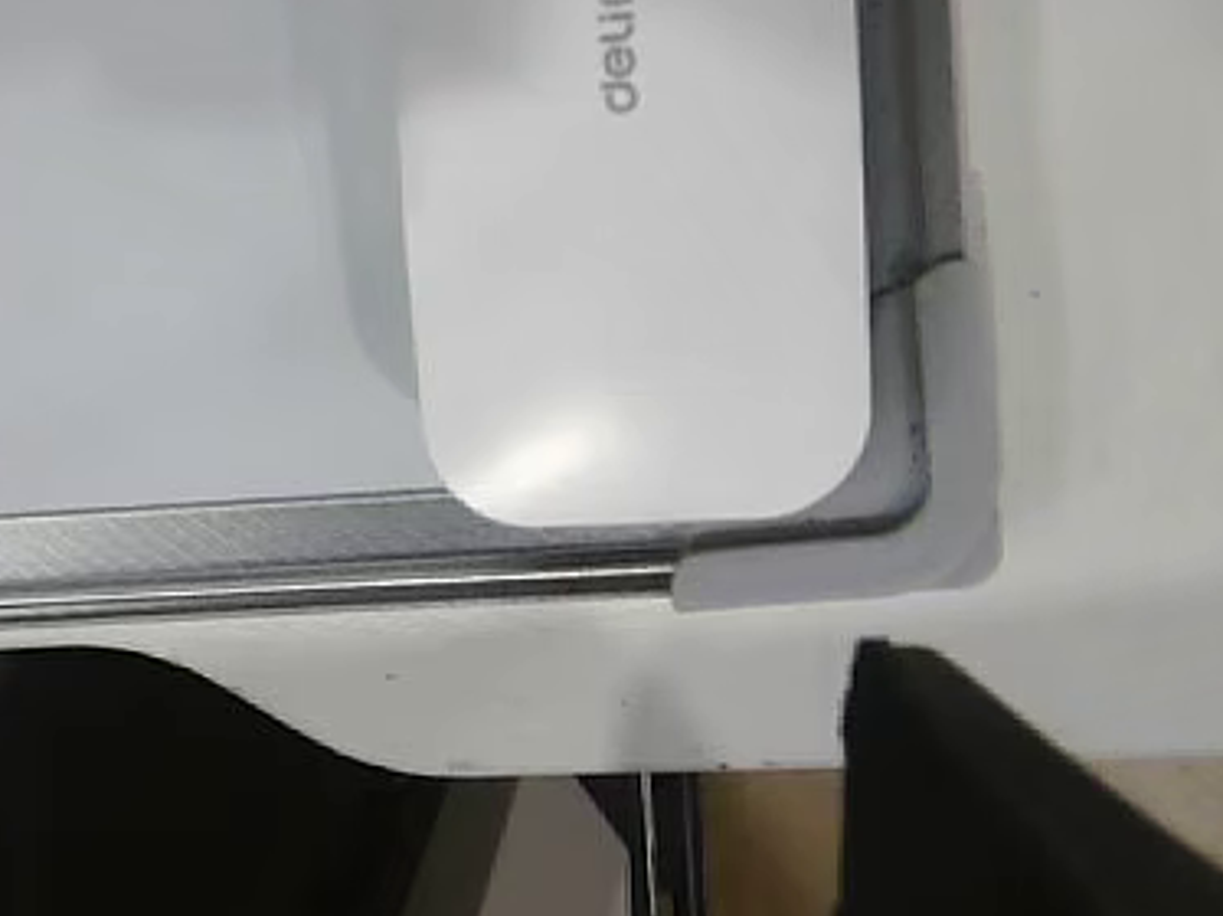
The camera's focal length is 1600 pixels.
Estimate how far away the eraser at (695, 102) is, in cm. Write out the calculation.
Actual size: about 5.9 cm
Endpoints: (399, 115), (857, 96)
Apparent size = sqrt((857 - 399)^2 + (115 - 96)^2) = 458 px
Depth = focal length * actual size / apparent size = 1600 * 5.9 / 458 = 20.6 cm
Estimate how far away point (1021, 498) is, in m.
0.246
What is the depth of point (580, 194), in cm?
20.9
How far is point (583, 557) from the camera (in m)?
0.242
